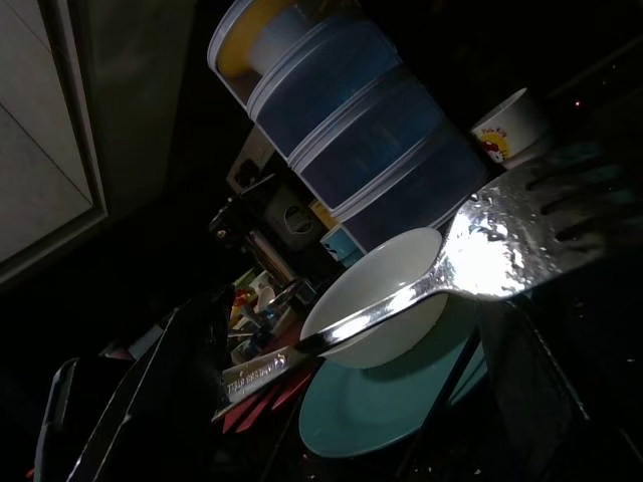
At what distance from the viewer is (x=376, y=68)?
59.1cm

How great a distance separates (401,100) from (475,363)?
0.427m

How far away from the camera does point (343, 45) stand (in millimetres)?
562

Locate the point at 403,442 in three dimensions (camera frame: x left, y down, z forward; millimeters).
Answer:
(-48, 121, 235)

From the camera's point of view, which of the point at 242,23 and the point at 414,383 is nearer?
the point at 414,383

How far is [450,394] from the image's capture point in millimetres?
216

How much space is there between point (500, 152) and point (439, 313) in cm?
32.4

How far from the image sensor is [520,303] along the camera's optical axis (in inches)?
2.99

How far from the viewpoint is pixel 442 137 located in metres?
0.562

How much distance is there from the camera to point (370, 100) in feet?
1.782

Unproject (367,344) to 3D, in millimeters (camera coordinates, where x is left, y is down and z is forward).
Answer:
(-32, 78, 287)

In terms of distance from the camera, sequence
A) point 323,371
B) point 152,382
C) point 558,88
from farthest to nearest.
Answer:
point 558,88
point 323,371
point 152,382

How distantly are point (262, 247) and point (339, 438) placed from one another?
593 mm

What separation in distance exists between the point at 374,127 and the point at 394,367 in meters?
0.352

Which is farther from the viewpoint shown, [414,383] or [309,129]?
[309,129]

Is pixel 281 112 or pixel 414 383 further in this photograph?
pixel 281 112

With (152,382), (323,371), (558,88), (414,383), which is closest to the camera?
(152,382)

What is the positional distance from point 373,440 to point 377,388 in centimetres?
6.3

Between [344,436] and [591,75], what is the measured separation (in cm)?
51.1

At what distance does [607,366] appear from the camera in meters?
0.190

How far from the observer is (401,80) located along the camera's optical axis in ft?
1.853

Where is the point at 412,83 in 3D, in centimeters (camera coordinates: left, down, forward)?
(-13.0, -21.7, 58.1)

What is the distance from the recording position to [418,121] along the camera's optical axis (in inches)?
22.80
